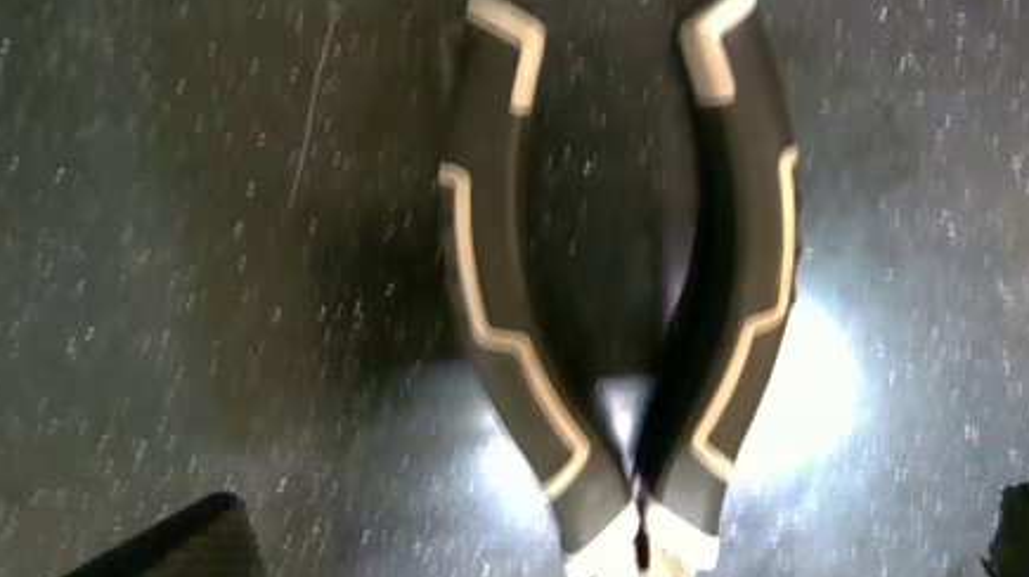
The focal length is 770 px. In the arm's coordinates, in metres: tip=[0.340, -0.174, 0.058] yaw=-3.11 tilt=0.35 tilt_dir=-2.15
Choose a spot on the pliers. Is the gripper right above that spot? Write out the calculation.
Pliers: at (658, 504)
Going straight down, the gripper lands at: (584, 444)
Offset right in the picture ~ 0.013 m
Offset up in the picture ~ -0.012 m
Picture right, in the arm's axes = (cos(yaw), sin(yaw)) = (cos(-3.11), sin(-3.11)) = (-1.000, -0.032)
Picture up, in the arm's axes = (-sin(yaw), cos(yaw)) = (0.032, -1.000)
Move = offset right * picture right + offset up * picture up = 0.013 * (-1.000, -0.032) + (-0.012) * (0.032, -1.000) = (-0.013, 0.012) m
Target = tip + move = (0.340, -0.174) + (-0.013, 0.012) = (0.327, -0.162) m
Length of the move = sqrt((-0.013)**2 + 0.012**2) = 0.018 m
Lined up (within 0.02 m)? 0.018 < 0.02, so yes
